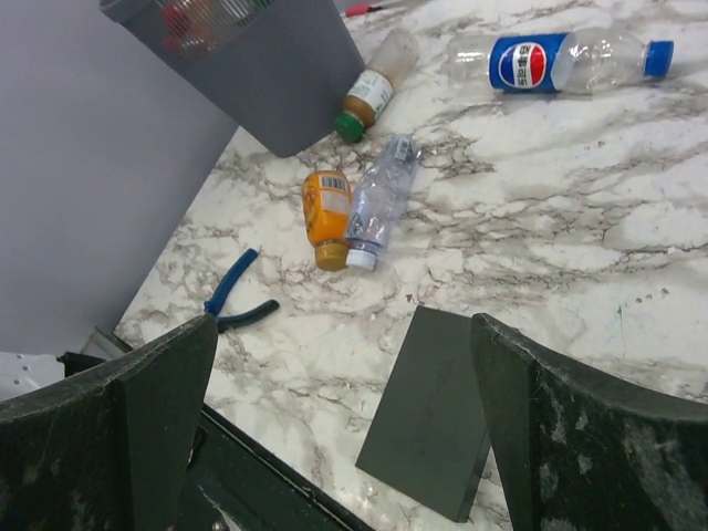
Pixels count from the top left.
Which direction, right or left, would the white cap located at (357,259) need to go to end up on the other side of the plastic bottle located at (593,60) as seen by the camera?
right
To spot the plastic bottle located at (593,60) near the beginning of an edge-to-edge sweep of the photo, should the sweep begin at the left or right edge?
right
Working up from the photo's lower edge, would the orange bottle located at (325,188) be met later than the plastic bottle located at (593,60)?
no
